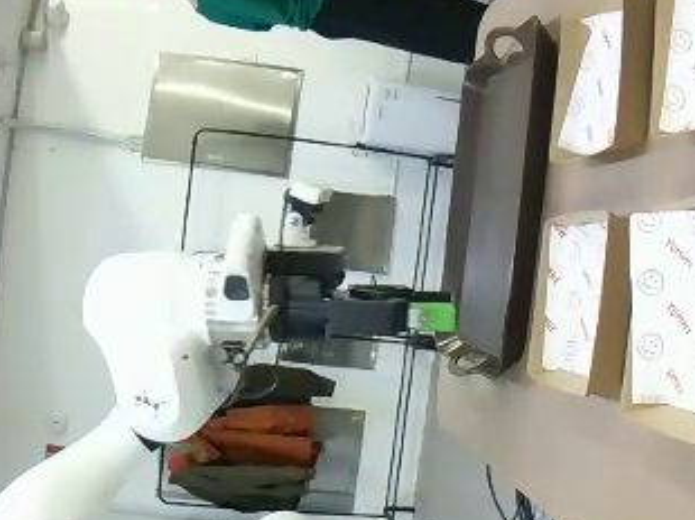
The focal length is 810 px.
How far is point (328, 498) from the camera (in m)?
4.265
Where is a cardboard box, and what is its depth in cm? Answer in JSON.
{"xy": [584, 274], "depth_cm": 64.6}
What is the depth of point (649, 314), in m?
0.528
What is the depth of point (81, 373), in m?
4.117
